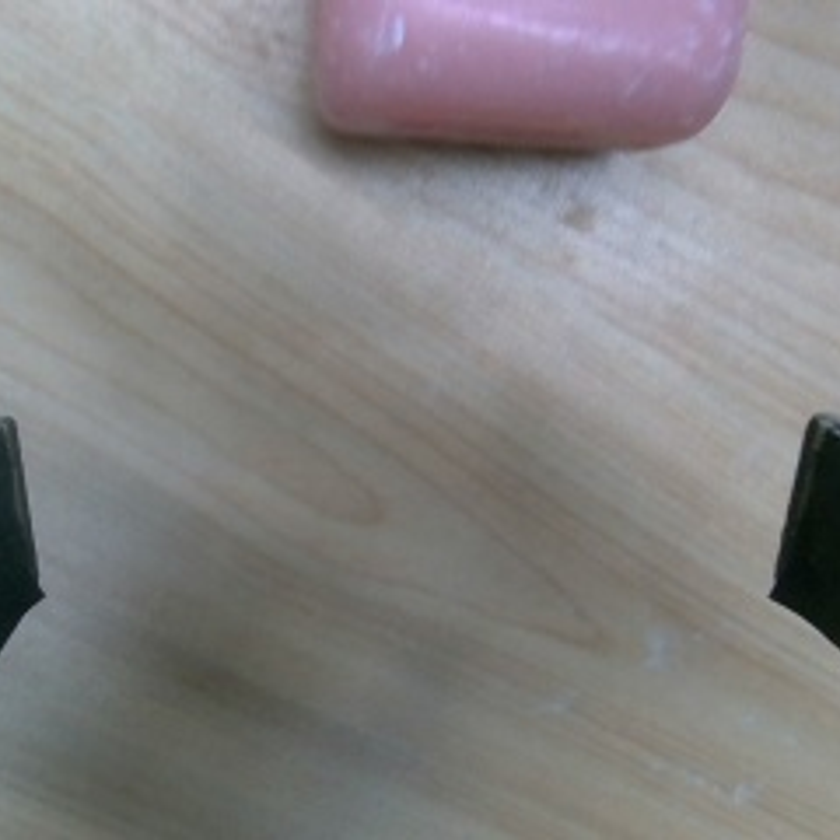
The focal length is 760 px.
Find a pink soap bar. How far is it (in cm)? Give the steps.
Pixel: (530, 64)
Endpoints: (313, 75), (736, 75)
Apparent size = 736 - 313 = 423 px
Actual size ≈ 5.2 cm
Depth = focal length * actual size / apparent size = 760 * 5.2 / 423 = 9.3 cm
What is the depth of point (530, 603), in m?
0.133
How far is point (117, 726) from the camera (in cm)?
13.0
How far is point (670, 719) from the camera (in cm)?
14.0
